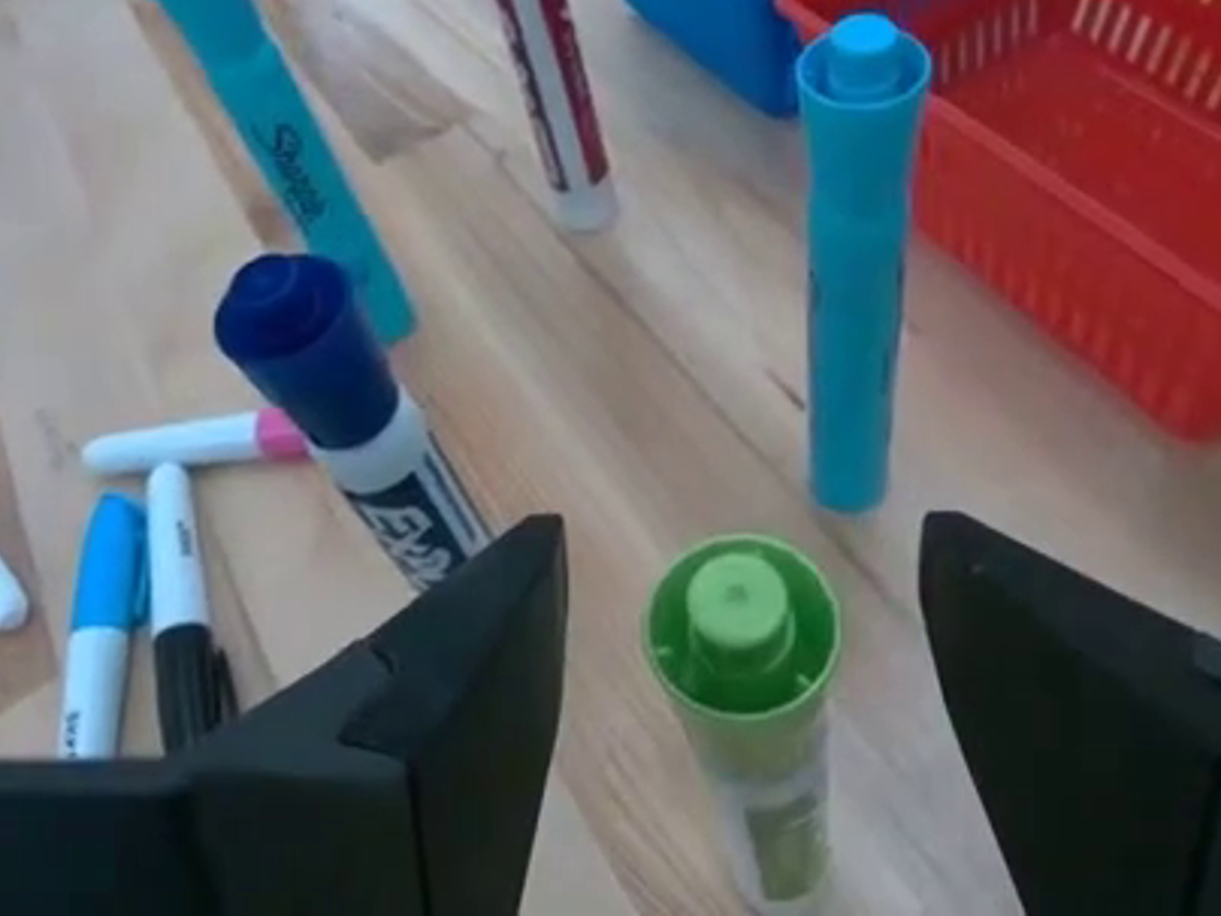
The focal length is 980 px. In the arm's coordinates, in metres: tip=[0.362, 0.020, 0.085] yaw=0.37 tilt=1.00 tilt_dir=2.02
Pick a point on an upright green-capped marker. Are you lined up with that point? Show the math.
Upright green-capped marker: at (741, 690)
Spot straight below the gripper: (770, 782)
Error right in the image: about -0.001 m
Error up in the image: about -0.021 m, after correcting for the viewing angle (in raw pixels, the point is above the landing spot)
Image right, in the arm's axes = (cos(yaw), sin(yaw)) = (cos(0.37), sin(0.37)) = (0.932, 0.362)
Image up, in the arm's axes = (-sin(yaw), cos(yaw)) = (-0.362, 0.932)
Move = error right * image right + error up * image up = -0.001 * (0.932, 0.362) + (-0.021) * (-0.362, 0.932) = (0.007, -0.020) m
Target = tip + move = (0.362, 0.020) + (0.007, -0.020) = (0.369, 0.000) m
Distance to move = sqrt(0.007^2 + (-0.020)^2) = 0.021 m
Lined up (within 0.02 m)? 0.021 >= 0.02, so no
